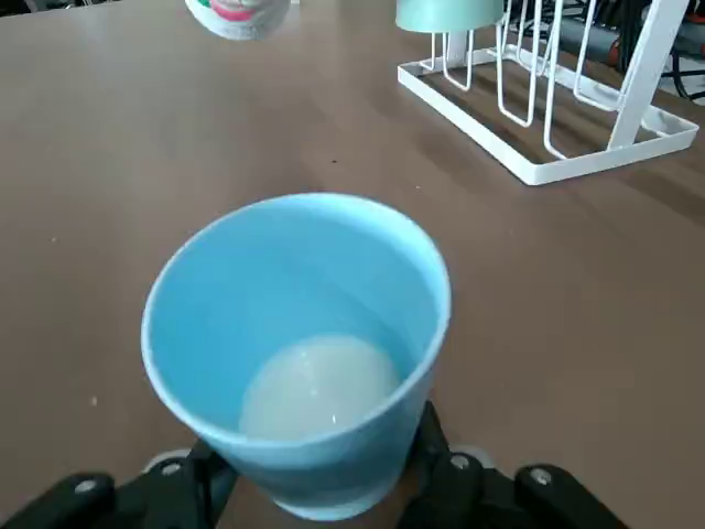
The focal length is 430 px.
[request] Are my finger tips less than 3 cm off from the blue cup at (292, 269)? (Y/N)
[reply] N
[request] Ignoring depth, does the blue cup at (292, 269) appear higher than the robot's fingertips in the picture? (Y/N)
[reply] Y
